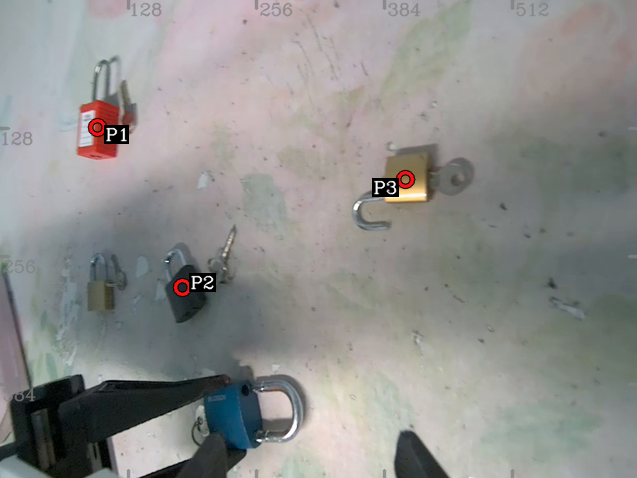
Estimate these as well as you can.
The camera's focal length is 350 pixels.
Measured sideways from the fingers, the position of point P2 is 3 in to the left.
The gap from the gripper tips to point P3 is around 5 in.
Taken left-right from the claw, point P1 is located 7 in to the left.
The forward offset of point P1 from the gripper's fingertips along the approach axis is 11 in.
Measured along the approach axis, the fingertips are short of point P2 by 6 in.
